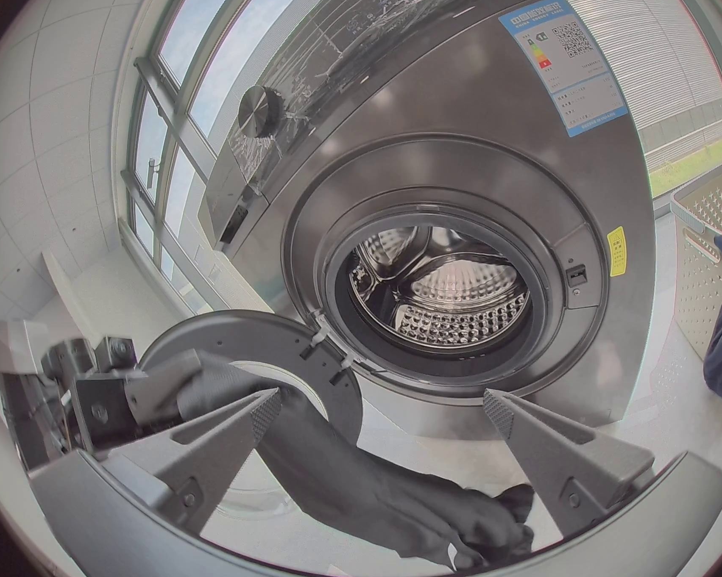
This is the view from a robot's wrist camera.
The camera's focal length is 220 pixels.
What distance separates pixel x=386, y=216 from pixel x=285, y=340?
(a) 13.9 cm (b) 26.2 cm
(b)
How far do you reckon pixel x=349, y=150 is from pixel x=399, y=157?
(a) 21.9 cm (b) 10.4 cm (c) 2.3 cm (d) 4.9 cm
(d)
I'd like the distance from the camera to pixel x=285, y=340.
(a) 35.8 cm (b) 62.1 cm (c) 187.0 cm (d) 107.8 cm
(a)
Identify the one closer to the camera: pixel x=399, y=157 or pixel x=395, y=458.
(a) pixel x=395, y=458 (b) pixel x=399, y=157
(b)
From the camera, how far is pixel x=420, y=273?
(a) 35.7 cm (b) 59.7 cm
(b)
